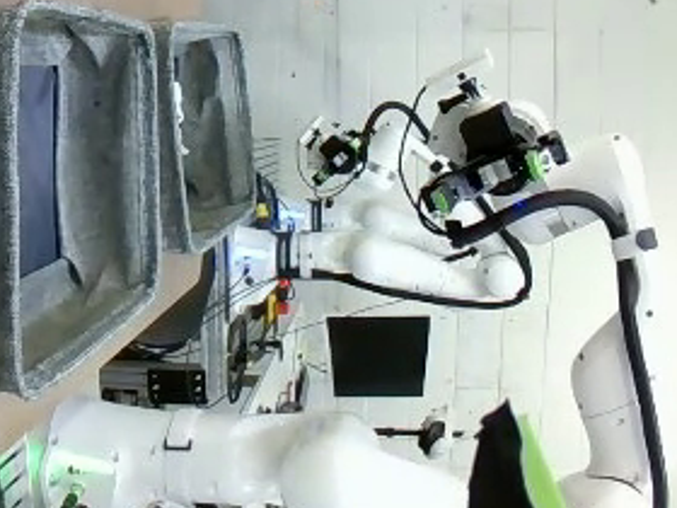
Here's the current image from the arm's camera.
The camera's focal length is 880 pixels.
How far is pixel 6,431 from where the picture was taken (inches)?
23.4 in
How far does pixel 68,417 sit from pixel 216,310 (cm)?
101.8 cm
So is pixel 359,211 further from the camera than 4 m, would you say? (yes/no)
no
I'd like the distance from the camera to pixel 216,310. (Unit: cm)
201.5 cm
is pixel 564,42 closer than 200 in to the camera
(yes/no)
yes
